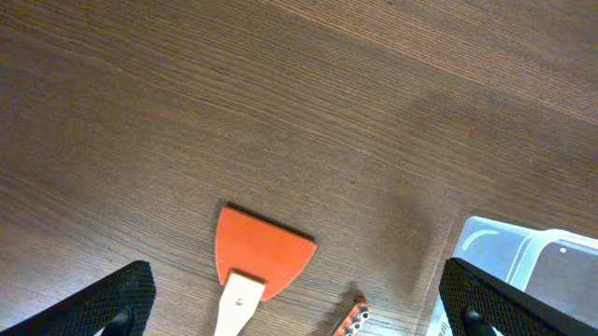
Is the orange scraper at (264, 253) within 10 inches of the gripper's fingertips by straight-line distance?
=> Yes
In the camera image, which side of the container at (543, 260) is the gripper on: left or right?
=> Left
